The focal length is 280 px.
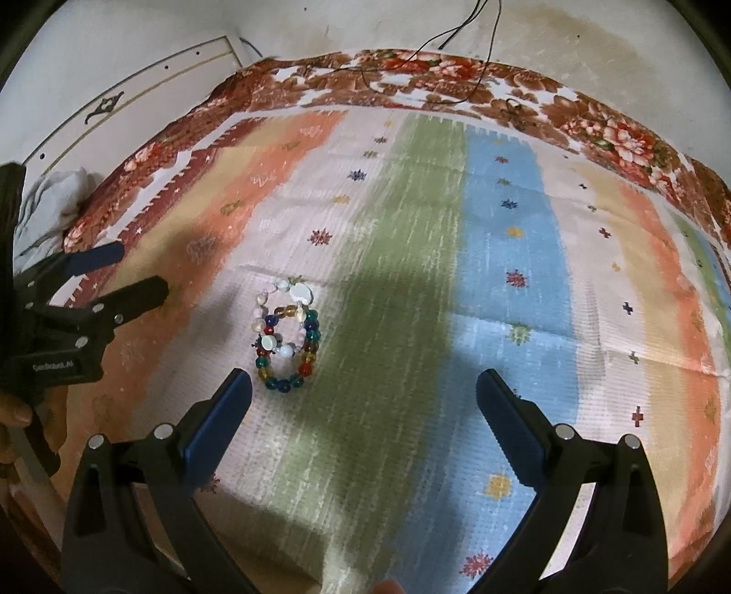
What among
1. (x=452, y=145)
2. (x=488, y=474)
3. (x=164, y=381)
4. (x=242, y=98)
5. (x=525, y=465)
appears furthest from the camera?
(x=242, y=98)

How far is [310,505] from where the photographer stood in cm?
14.0

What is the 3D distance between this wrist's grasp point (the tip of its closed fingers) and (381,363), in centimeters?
6.9

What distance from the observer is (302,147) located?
385 millimetres

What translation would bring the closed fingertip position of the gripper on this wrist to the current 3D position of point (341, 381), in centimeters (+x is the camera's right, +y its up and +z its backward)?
(-1.8, -2.4, -6.0)

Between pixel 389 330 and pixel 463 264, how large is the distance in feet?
0.310

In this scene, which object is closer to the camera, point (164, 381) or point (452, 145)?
point (164, 381)

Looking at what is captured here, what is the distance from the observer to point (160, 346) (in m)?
0.204

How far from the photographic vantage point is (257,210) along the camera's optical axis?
0.988ft

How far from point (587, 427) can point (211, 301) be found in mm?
340

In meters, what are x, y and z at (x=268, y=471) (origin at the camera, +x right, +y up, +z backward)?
(-0.065, -0.118, -0.153)

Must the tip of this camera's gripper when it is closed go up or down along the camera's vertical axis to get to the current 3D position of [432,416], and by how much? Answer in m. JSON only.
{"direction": "down", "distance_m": 0.044}

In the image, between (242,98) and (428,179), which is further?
(242,98)

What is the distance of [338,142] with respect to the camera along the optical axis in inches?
15.27

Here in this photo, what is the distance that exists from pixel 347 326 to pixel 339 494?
0.123 metres

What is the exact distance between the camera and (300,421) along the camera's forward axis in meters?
0.174

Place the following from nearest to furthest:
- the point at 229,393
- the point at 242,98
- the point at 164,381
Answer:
the point at 229,393, the point at 164,381, the point at 242,98

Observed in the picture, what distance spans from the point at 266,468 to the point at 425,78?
825 mm

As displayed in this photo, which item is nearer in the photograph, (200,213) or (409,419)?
(409,419)

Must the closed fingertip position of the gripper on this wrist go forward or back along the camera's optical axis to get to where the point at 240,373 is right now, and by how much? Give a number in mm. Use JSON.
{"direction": "back", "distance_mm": 32}

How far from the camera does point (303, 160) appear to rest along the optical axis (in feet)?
1.184

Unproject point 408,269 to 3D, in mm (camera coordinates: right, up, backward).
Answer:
(37, 23, -243)

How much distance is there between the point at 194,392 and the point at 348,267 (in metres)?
0.170

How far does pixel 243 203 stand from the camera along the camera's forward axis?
12.27 inches

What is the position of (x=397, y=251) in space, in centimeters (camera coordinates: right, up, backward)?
(2.9, 4.1, -25.6)

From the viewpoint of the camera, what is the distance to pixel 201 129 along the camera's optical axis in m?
0.498

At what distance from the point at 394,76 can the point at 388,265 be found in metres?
0.646
